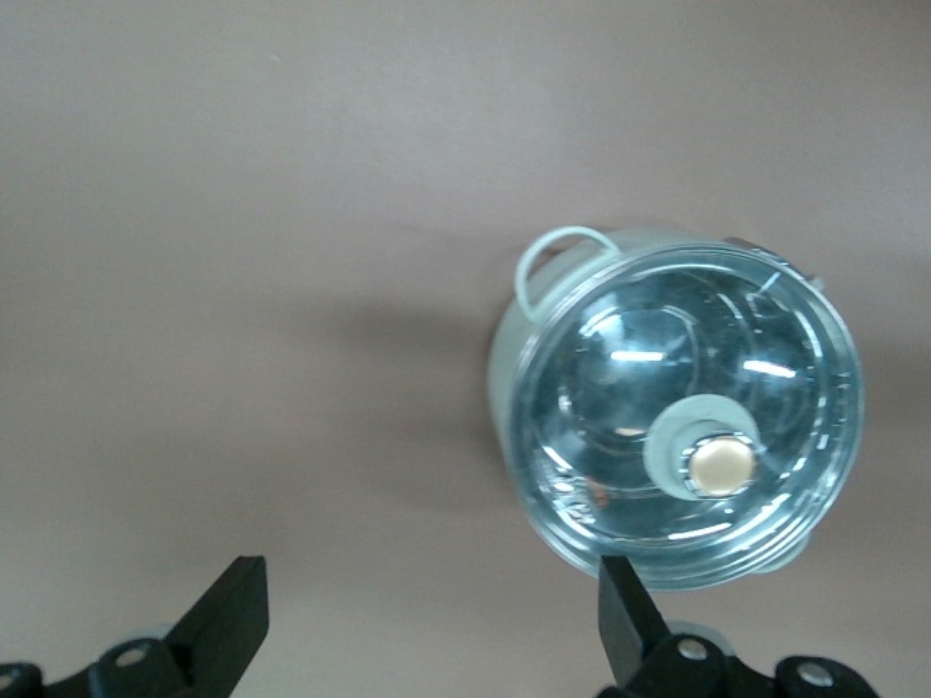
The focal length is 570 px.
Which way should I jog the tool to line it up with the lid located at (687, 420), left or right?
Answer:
right
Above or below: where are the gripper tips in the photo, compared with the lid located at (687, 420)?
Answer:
below
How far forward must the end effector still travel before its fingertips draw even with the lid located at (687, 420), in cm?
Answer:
17.0
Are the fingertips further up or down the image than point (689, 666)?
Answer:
up
